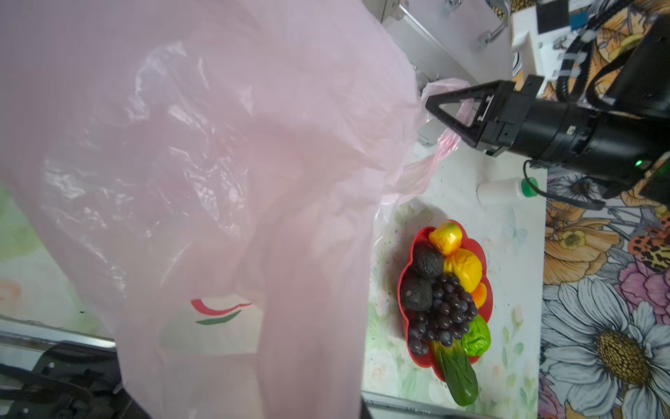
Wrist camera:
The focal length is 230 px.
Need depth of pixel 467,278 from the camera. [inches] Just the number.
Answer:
16.7
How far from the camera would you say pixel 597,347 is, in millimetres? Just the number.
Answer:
611
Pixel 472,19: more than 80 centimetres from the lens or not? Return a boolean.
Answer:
false
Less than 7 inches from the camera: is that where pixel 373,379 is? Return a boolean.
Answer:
false
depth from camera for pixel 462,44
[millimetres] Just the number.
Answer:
315
